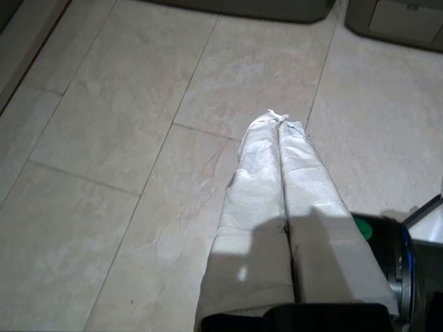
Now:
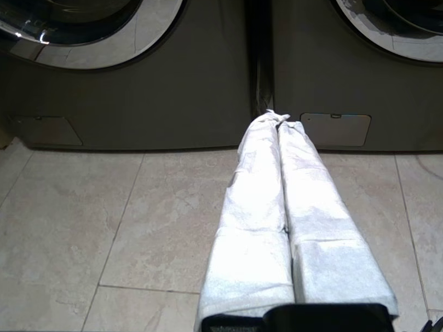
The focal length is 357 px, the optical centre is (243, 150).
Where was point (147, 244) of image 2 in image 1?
[214, 97]
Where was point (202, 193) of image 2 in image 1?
[267, 62]
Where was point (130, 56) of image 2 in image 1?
out of view
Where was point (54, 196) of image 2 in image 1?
[137, 42]
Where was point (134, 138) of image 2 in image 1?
out of view
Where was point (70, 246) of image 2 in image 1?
[151, 88]
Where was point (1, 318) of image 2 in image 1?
[98, 134]
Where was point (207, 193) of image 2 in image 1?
[271, 63]
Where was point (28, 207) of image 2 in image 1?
[116, 48]
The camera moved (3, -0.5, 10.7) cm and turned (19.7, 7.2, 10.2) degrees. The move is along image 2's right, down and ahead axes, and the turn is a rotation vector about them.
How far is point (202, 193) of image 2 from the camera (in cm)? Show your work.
Same point in image 1: (267, 62)
Lens distortion: small
Corrected for the turn = (267, 62) rotated by (-19.7, -7.2, -10.2) degrees = (217, 187)
Disparity in x = 217 - 202 = 15 px
Pixels from centre = 217 - 243 = -26 px
Depth = (focal length * move right - pixels from centre * move ahead) / disparity = (357 * 3 - (-26) * 10.7) / 15 = (1071 - (-278.2)) / 15 = 1349.2 / 15 = 89.9 cm
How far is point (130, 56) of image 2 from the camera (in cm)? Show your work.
Same point in image 1: out of view, so can't triangulate
Estimated depth ~ 72.2 cm
